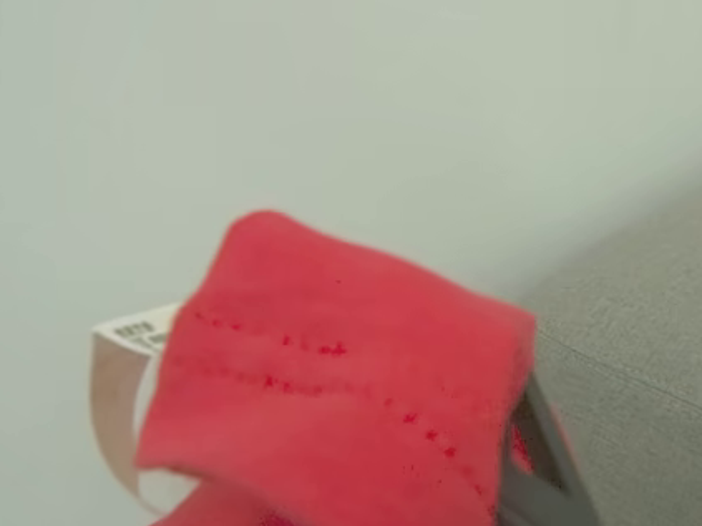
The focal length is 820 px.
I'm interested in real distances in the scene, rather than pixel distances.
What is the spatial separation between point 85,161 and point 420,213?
0.250m

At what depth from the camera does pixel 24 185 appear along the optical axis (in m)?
0.436

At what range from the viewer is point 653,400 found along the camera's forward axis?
452 millimetres

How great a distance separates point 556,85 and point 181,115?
1.058ft

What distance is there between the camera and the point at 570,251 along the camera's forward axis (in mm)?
745

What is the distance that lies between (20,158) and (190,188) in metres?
0.094

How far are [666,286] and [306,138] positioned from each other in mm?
252

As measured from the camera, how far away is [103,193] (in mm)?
462

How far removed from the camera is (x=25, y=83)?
41.8 centimetres

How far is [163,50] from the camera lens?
45.1 cm

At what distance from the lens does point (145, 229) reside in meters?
0.484

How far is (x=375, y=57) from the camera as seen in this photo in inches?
21.01

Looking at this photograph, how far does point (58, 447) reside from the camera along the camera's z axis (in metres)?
0.502

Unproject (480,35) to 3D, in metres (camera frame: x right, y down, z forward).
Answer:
(0.094, -0.165, 0.580)

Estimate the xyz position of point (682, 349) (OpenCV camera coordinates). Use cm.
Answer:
(19.7, 5.2, 45.8)

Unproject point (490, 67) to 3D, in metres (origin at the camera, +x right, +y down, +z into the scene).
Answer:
(0.105, -0.147, 0.599)
